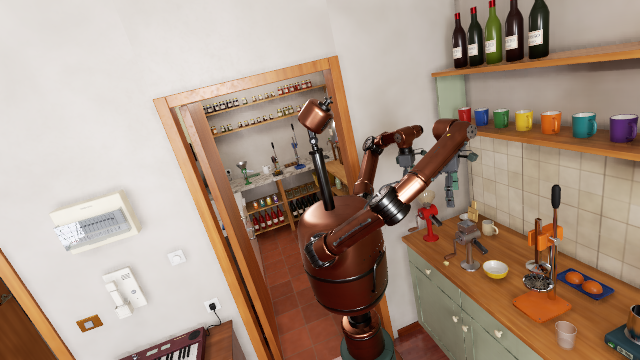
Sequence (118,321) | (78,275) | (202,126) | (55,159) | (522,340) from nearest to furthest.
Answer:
(522,340) → (55,159) → (78,275) → (118,321) → (202,126)

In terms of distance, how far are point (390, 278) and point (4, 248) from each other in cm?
224.8

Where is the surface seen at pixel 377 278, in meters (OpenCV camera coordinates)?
(0.255, 0.437, 1.334)

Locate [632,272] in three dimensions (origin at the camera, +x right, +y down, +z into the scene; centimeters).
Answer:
(138.8, 41.1, 133.6)

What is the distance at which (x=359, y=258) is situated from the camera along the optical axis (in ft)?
4.107

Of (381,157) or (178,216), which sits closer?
(178,216)

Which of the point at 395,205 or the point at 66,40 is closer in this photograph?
the point at 395,205

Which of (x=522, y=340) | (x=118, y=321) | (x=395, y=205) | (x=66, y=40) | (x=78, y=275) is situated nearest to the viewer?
(x=395, y=205)

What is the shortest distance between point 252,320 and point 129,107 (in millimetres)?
1459

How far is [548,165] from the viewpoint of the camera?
1559 millimetres

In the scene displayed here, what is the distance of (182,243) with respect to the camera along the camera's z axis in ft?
5.684

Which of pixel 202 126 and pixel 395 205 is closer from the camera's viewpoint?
pixel 395 205

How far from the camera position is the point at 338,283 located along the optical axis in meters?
1.277

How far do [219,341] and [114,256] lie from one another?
76.5cm

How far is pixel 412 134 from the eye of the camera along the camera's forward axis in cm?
140.8

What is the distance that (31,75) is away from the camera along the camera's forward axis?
1350mm

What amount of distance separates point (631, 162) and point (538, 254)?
1.691 ft

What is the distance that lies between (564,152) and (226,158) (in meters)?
4.036

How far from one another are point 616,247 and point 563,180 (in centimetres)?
35.8

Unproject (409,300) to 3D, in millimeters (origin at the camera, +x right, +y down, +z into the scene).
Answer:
(696, 937, 2339)

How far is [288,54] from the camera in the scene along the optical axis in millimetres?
1629

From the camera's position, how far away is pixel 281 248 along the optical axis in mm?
4121

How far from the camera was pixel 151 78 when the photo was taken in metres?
1.481
